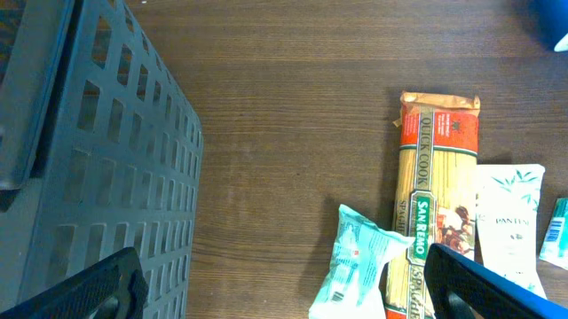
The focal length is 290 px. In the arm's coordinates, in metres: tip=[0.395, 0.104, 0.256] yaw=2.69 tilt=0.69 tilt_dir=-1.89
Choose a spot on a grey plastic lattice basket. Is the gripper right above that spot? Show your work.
Grey plastic lattice basket: pixel (105, 199)
Spot straight below the gripper: (306, 237)
Error right in the image ≈ -0.106 m
Error up in the image ≈ 0.025 m
Image right, in the arm's axes = (cos(yaw), sin(yaw)) = (cos(2.69), sin(2.69)) = (-0.900, 0.436)
Image up, in the arm's axes = (-sin(yaw), cos(yaw)) = (-0.436, -0.900)
Move = error right × image right + error up × image up = -0.106 × (-0.900, 0.436) + 0.025 × (-0.436, -0.900) = (0.084, -0.069) m
Goal = tip + move = (0.395, 0.104) + (0.084, -0.069) = (0.479, 0.035) m
Length of the move = √(0.084² + (-0.069)²) = 0.109 m
Lined up (within 0.02 m)? 0.109 ≥ 0.02, so no
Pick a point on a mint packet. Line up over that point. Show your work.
Mint packet: pixel (367, 246)
Spot straight below the gripper: (306, 237)
Error right in the image ≈ 0.066 m
Error up in the image ≈ -0.007 m
Image right, in the arm's axes = (cos(yaw), sin(yaw)) = (cos(2.69), sin(2.69)) = (-0.900, 0.436)
Image up, in the arm's axes = (-sin(yaw), cos(yaw)) = (-0.436, -0.900)
Move = error right × image right + error up × image up = 0.066 × (-0.900, 0.436) + (-0.007) × (-0.436, -0.900) = (-0.056, 0.035) m
Goal = tip + move = (0.395, 0.104) + (-0.056, 0.035) = (0.339, 0.139) m
Length of the move = √((-0.056)² + 0.035²) = 0.066 m
Lined up to begin with (within 0.02 m)? 0.066 ≥ 0.02, so no
